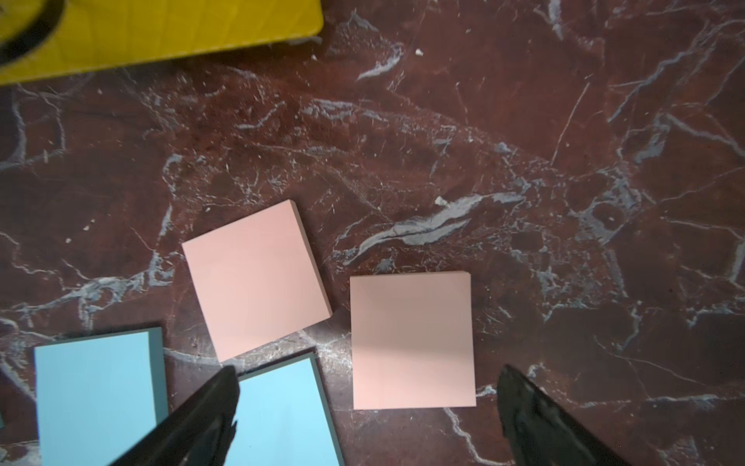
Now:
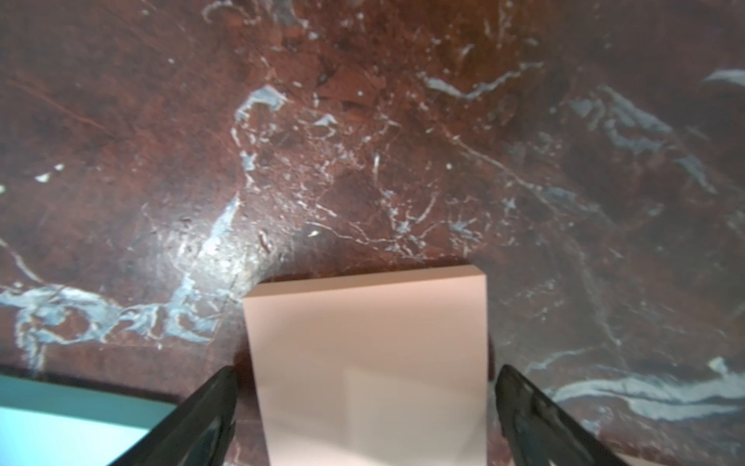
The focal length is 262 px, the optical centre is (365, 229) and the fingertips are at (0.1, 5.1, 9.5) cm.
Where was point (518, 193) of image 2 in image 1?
[295, 156]
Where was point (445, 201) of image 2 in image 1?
[263, 172]
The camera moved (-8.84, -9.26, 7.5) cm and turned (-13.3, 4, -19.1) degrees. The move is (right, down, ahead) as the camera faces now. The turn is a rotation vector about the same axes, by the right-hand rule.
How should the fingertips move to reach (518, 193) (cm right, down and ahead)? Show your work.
Same point in image 1: (295, 156)
Lens distortion: small
With the camera's turn undone = (295, 156) rotated by (13.3, -4, 19.1) degrees = (309, 58)
Shift in x = 309 - 518 = -209 px
Pixels from centre = 309 - 365 = -56 px
Depth = (focal length * move right - pixels from centre * move ahead) / shift = (262 * (-8.84) - (-56) * 7.5) / (-209) = (-2316.08 - (-420)) / (-209) = -1896.08 / (-209) = 9.1 cm
Right of the camera = (x - centre x) * depth / focal length = (518 - 365) * 9.1 / 262 = 5.3 cm
Down from the camera = (y - centre y) * depth / focal length = (193 - 229) * 9.1 / 262 = -1.3 cm
Offset = (right, down, depth) - fingertips = (5.3, -1.3, 9.1) - (0.1, 5.1, 9.5) = (5.2, -6.4, -0.4) cm
Would the fingertips close on that exact spot? no
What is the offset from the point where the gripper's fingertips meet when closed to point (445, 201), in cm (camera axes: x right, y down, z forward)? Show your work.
Same point in image 1: (263, 172)
Lens distortion: small
With the camera's turn undone = (263, 172) rotated by (13.3, -4, 19.1) degrees = (269, 63)
Shift in x = 269 - 445 = -176 px
Pixels from centre = 269 - 365 = -96 px
Depth = (focal length * move right - pixels from centre * move ahead) / shift = (262 * (-8.84) - (-96) * 7.5) / (-176) = (-2316.08 - (-720)) / (-176) = -1596.08 / (-176) = 9.1 cm
Right of the camera = (x - centre x) * depth / focal length = (445 - 365) * 9.1 / 262 = 2.8 cm
Down from the camera = (y - centre y) * depth / focal length = (201 - 229) * 9.1 / 262 = -1.0 cm
Offset = (right, down, depth) - fingertips = (2.8, -1.0, 9.1) - (0.1, 5.1, 9.5) = (2.7, -6.1, -0.4) cm
Would the fingertips close on that exact spot? no
